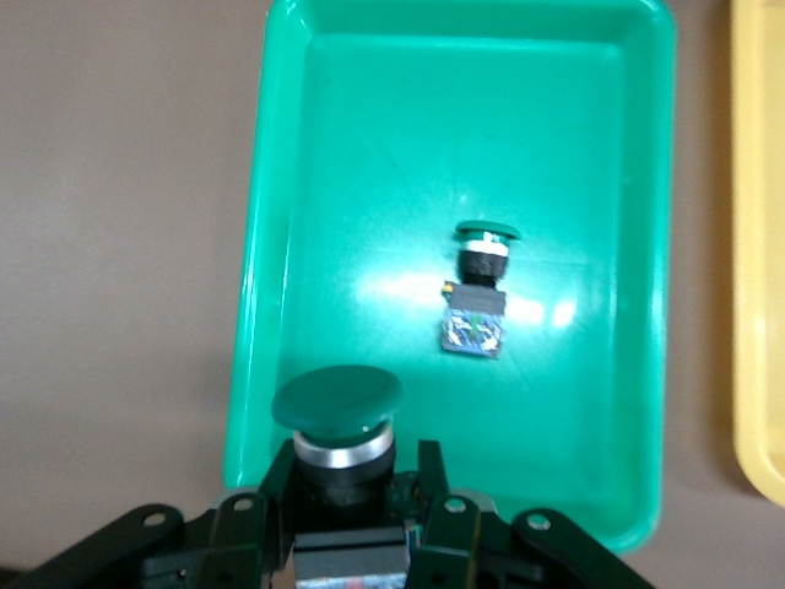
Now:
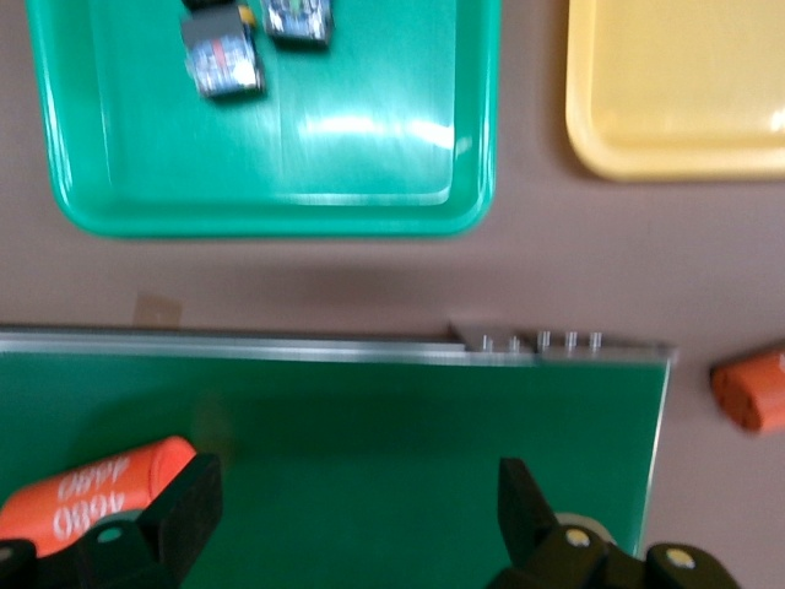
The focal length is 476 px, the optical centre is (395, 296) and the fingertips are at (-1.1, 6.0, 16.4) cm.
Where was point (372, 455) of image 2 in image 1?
out of view
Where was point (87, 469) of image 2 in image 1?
out of view
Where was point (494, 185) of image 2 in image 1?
[659, 516]
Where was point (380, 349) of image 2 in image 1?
out of view
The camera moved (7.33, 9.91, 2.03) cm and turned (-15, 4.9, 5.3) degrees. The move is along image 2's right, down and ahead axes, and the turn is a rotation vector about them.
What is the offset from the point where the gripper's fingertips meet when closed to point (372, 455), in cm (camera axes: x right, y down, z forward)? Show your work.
Same point in image 1: out of view, so can't triangulate
Depth by eye ~ 25.4 cm
Right of the camera = (x - centre x) * depth / focal length = (372 - 395) * 25.4 / 476 = -1.2 cm
Down from the camera = (y - centre y) * depth / focal length = (455 - 296) * 25.4 / 476 = 8.5 cm
From the fingertips = (right, down, depth) - fingertips = (-1.2, 8.5, 25.4) - (-1.1, 6.0, 16.4) = (-0.1, 2.5, 9.0) cm
Between the fingers? no
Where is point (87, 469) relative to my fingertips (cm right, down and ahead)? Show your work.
Same point in image 1: out of view, so can't triangulate
Depth by eye ~ 22.5 cm
Right of the camera ~ -14.7 cm
Down from the camera ~ 8.3 cm
From the fingertips = (right, down, depth) - fingertips = (-14.7, 8.3, 22.5) - (-1.1, 6.0, 16.4) = (-13.6, 2.3, 6.1) cm
Between the fingers? no
